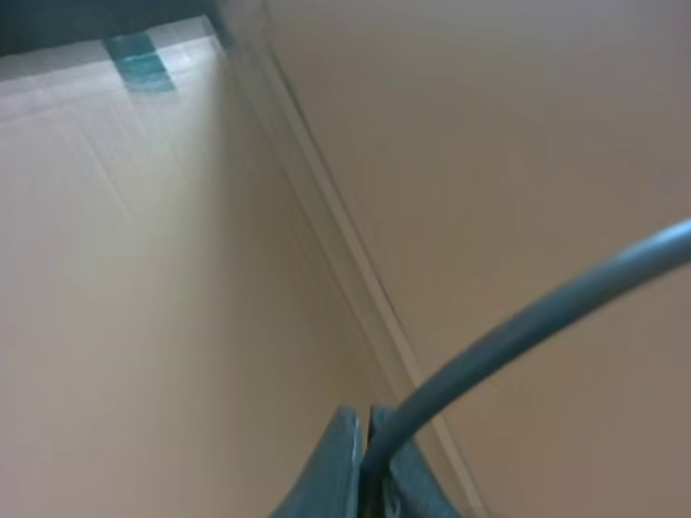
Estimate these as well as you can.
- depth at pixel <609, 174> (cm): 33.1
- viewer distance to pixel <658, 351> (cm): 36.6
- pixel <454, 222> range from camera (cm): 46.0
